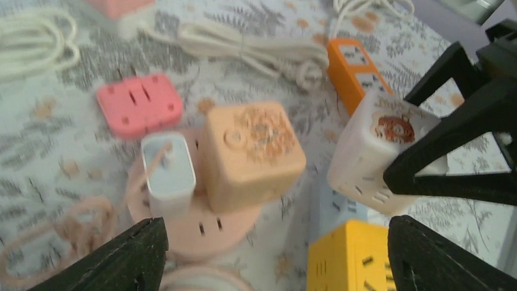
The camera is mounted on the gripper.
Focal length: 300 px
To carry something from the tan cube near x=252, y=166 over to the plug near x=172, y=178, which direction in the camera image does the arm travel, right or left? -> left
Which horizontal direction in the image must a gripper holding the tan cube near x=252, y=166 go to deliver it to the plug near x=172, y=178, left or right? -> left
